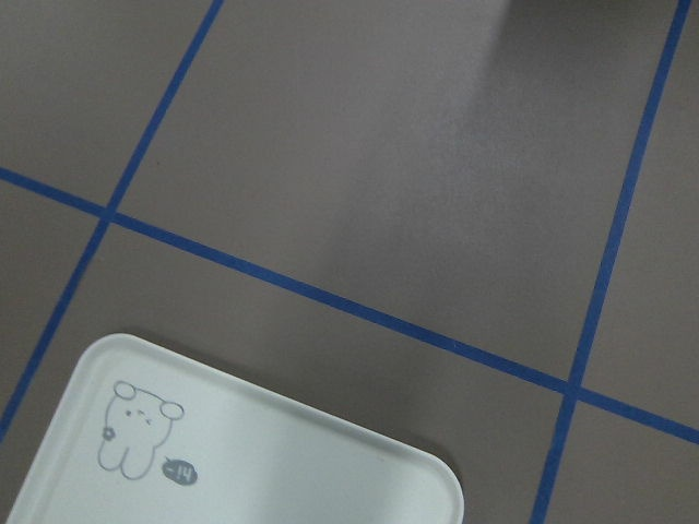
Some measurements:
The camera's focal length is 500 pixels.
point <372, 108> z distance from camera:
17.4 inches.
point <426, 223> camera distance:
16.3 inches.
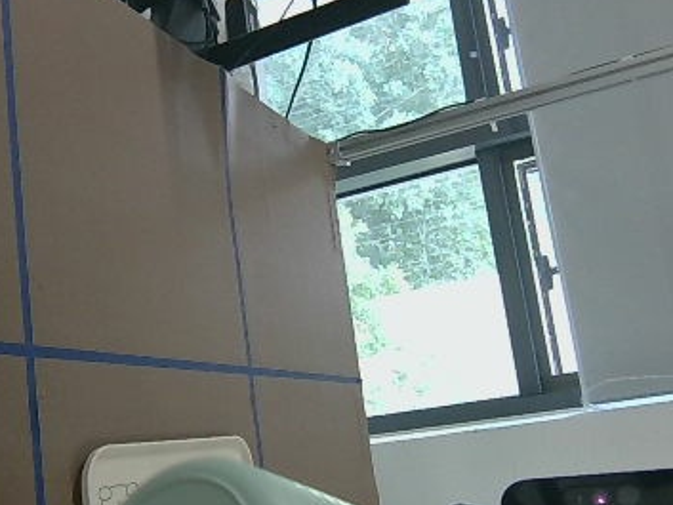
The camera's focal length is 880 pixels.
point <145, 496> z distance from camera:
11.0 inches.
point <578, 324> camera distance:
94.6 inches.
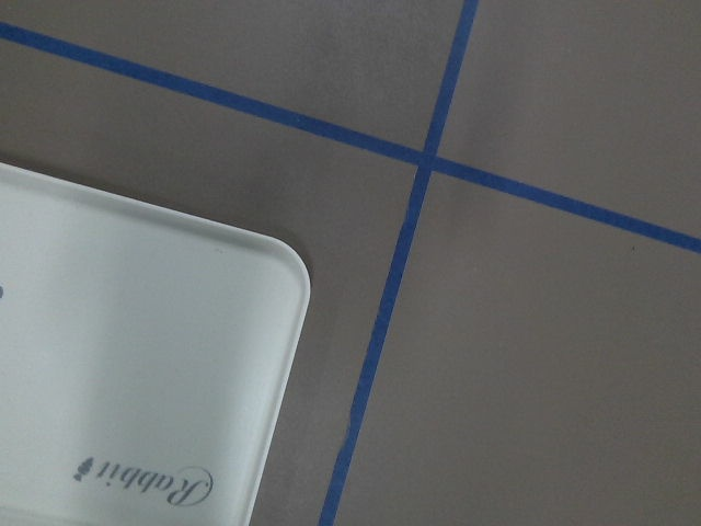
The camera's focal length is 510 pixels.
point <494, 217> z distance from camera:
13.9 inches.
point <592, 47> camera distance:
14.0 inches.
